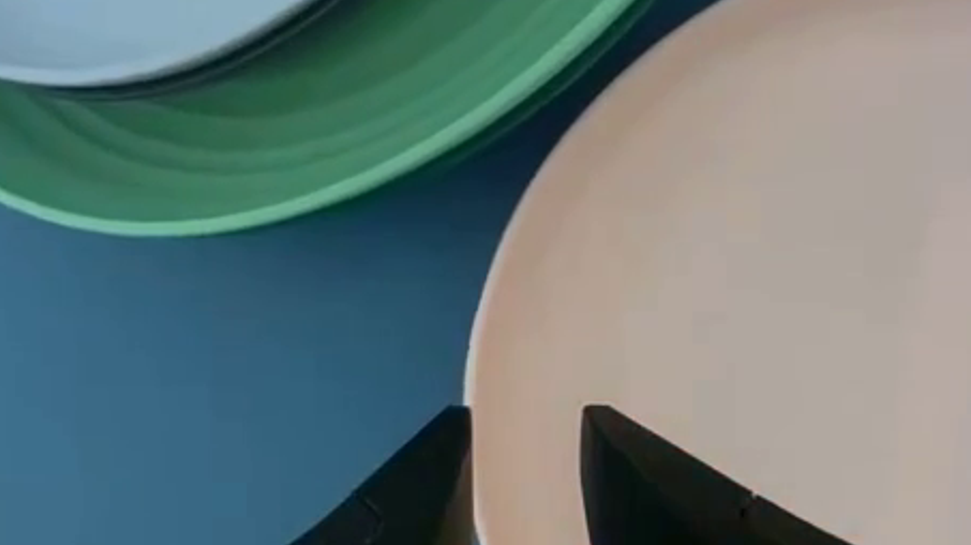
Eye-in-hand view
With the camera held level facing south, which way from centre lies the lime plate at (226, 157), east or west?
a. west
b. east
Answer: b
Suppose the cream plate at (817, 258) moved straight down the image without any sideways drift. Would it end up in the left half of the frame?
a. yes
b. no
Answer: b
